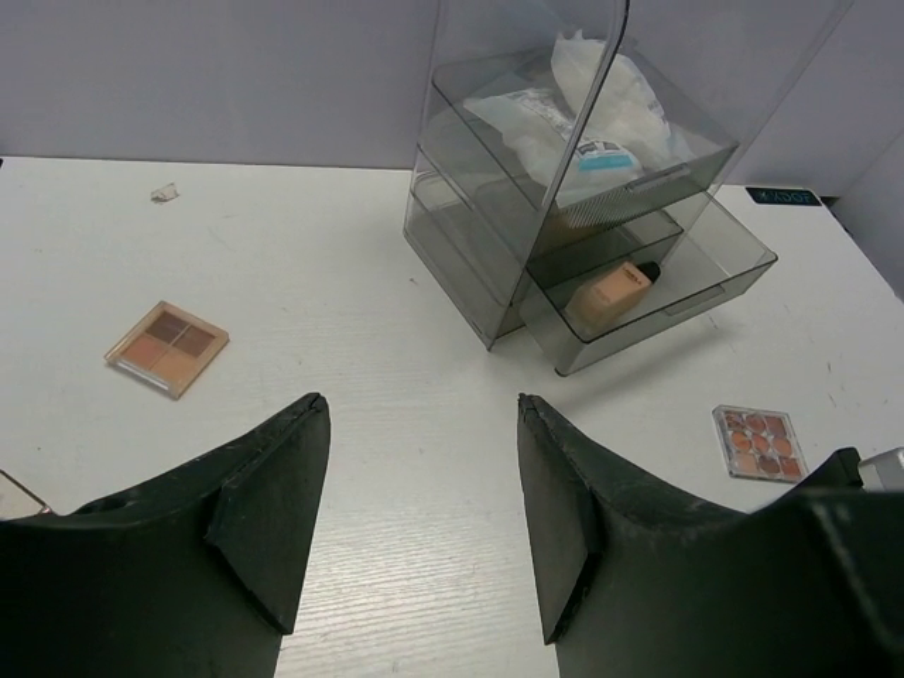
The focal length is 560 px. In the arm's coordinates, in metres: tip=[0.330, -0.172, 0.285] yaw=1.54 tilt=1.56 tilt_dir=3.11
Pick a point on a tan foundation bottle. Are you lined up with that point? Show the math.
Tan foundation bottle: pixel (610, 295)
Where the gripper would land if lowered vertically: (351, 624)
Offset right in the image ≈ 0.178 m
Offset up in the image ≈ 0.234 m
Image right, in the arm's axes = (cos(yaw), sin(yaw)) = (cos(1.54), sin(1.54)) = (0.031, 1.000)
Image up, in the arm's axes = (-sin(yaw), cos(yaw)) = (-1.000, 0.031)
Move = offset right × image right + offset up × image up = 0.178 × (0.031, 1.000) + 0.234 × (-1.000, 0.031) = (-0.228, 0.185) m
New position = tip + move = (0.330, -0.172) + (-0.228, 0.185) = (0.102, 0.013) m
Length of the move = √((-0.228)² + 0.185²) = 0.294 m
Lined up (within 0.02 m)? 0.294 ≥ 0.02, so no
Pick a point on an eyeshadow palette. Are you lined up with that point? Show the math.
Eyeshadow palette: pixel (167, 349)
Where the gripper would land if lowered vertically: (351, 624)
Offset right in the image ≈ -0.171 m
Offset up in the image ≈ 0.193 m
Image right, in the arm's axes = (cos(yaw), sin(yaw)) = (cos(1.54), sin(1.54)) = (0.031, 1.000)
Image up, in the arm's axes = (-sin(yaw), cos(yaw)) = (-1.000, 0.031)
Move = offset right × image right + offset up × image up = -0.171 × (0.031, 1.000) + 0.193 × (-1.000, 0.031) = (-0.198, -0.165) m
New position = tip + move = (0.330, -0.172) + (-0.198, -0.165) = (0.132, -0.337) m
Length of the move = √((-0.198)² + (-0.165)²) = 0.258 m
Lined up (within 0.02 m)? 0.258 ≥ 0.02, so no
